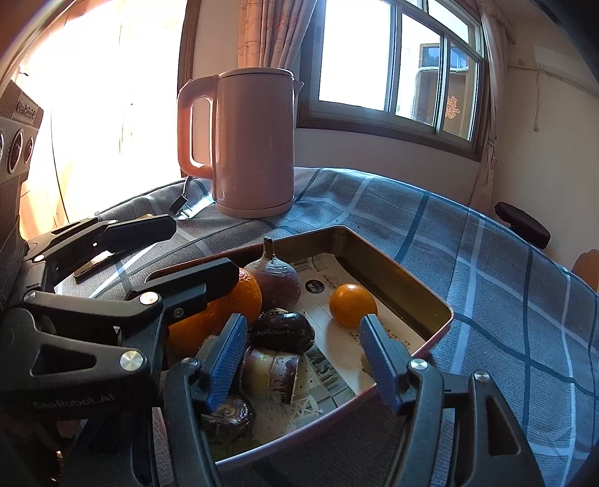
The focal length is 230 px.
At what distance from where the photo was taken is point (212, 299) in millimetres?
104

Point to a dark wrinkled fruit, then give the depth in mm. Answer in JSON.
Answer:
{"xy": [283, 332], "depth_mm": 133}

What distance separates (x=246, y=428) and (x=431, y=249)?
292mm

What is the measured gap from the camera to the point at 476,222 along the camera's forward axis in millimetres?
279

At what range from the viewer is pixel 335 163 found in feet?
3.761

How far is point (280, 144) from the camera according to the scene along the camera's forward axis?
0.312m

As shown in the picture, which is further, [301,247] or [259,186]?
[259,186]

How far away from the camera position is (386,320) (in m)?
0.191

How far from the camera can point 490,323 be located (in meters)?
0.183

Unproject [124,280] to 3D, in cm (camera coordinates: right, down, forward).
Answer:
(-19.6, 2.5, 19.9)

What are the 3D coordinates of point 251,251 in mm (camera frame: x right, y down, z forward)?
(-43, -6, 195)

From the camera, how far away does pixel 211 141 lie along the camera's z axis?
1.001ft

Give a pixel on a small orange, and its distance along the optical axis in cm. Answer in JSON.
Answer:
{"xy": [352, 305], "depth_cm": 17.5}

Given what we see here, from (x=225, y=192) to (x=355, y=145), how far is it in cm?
103.2

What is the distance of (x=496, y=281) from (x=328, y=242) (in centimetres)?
24.3

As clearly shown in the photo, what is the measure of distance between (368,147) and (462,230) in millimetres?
1061

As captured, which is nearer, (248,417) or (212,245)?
(248,417)

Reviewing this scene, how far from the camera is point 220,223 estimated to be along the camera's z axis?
0.319 meters

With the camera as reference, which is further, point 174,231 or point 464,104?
point 464,104
